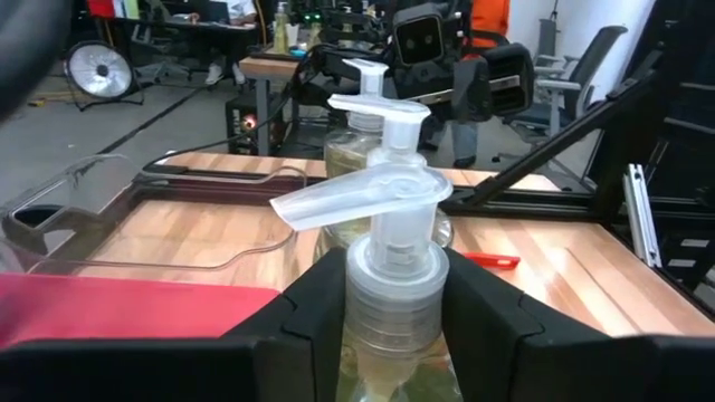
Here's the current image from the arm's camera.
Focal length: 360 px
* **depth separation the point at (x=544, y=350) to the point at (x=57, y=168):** 7 feet
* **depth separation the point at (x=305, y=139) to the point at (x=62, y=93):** 3 feet
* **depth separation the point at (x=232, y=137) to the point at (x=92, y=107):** 4 feet
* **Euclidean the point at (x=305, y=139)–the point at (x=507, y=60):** 7 feet
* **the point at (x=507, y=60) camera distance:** 1 foot
